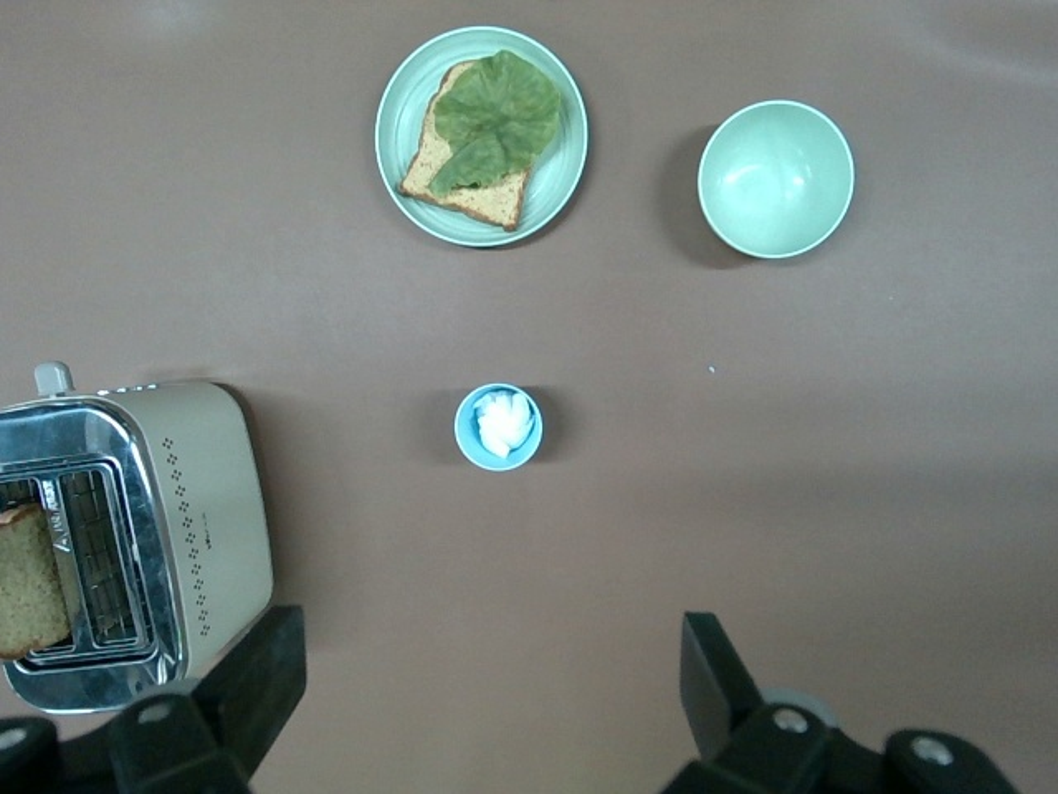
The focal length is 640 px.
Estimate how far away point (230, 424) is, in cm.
61.5
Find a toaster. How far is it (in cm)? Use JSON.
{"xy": [141, 472], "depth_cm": 48.7}
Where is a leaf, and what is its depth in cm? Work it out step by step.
Location: (498, 116)
Edges: (431, 190), (541, 71)
Apparent span = √((541 − 431)² + (190 − 71)²) = 162 px
Real span ≈ 14.9 cm
Depth = focal length × real span / apparent span = 640 × 14.9 / 162 = 58.9 cm
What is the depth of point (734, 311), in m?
0.62
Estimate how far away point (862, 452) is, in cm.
63.1
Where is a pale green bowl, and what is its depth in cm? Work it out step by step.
Location: (777, 177)
Edges: (776, 101), (776, 257)
Apparent span = 257 − 101 = 156 px
Real span ≈ 13.6 cm
Depth = focal length × real span / apparent span = 640 × 13.6 / 156 = 55.8 cm
